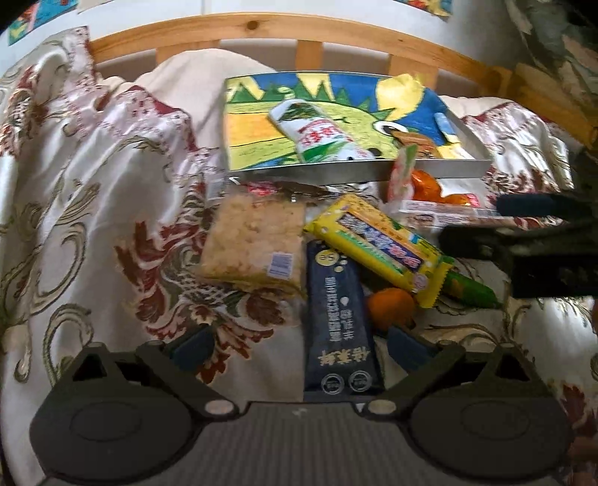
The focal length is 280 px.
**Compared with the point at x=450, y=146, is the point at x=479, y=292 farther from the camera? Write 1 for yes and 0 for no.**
0

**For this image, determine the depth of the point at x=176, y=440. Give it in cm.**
4.4 cm

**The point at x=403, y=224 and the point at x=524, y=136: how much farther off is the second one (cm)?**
12.8 cm

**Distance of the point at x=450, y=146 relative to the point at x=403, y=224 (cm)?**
24.1 cm

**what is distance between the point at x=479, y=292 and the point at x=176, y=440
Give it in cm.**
21.3 cm

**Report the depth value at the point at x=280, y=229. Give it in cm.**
20.9 cm

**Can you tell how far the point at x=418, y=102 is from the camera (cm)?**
40.6 cm

